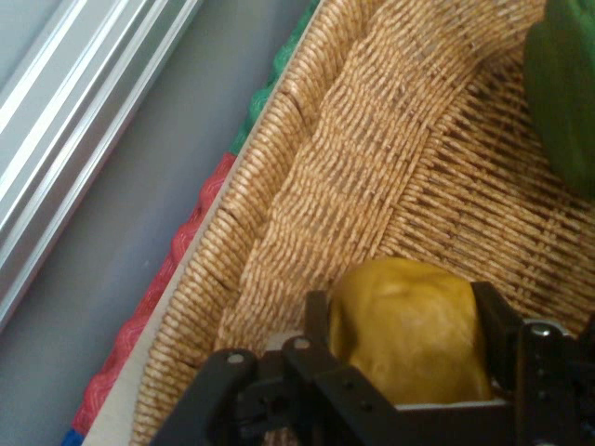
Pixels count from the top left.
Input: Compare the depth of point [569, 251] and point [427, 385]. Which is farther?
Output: Point [569, 251]
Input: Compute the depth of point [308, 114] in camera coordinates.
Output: 216 millimetres
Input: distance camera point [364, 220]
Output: 239 millimetres
